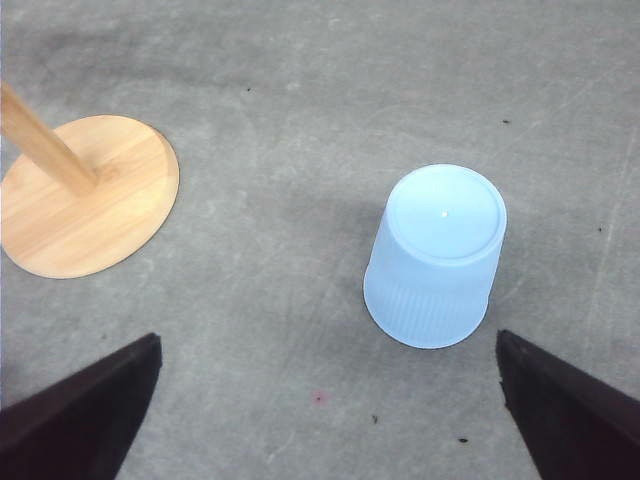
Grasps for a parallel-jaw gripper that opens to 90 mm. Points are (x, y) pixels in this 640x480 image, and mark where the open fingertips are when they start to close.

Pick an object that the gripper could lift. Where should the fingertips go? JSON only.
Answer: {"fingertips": [[363, 231], [510, 277]]}

